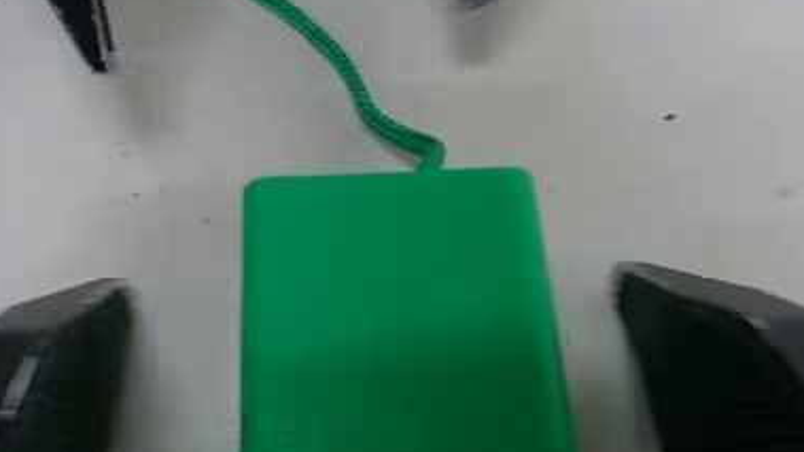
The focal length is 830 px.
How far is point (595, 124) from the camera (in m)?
0.111
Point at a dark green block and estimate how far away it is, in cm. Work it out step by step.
Location: (402, 329)
Edges: (243, 335), (554, 322)
Span in pixels = sqrt((554 - 243)**2 + (335 - 322)**2) = 311 px
True span ~ 3.1 cm
Distance = focal length * true span / span in pixels = 830 * 3.1 / 311 = 8.3 cm
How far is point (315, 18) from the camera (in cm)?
11.9
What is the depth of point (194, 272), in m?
0.106
